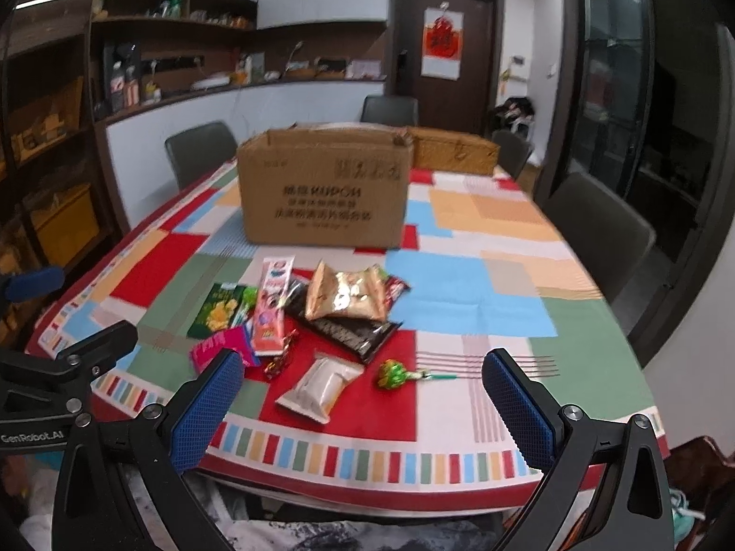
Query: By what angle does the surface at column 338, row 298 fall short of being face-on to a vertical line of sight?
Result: Approximately 37 deg
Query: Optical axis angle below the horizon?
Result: Approximately 39 deg
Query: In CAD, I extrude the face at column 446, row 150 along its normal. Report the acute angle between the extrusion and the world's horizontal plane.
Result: Approximately 3 deg
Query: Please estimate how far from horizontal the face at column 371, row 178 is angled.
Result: Approximately 90 deg
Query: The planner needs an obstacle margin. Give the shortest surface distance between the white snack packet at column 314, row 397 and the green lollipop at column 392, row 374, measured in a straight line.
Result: Approximately 15mm
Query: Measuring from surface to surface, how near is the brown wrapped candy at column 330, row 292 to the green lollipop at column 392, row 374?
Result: Approximately 52mm
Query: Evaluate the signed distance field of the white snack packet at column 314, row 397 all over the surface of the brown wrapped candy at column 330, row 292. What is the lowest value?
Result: Approximately 45mm
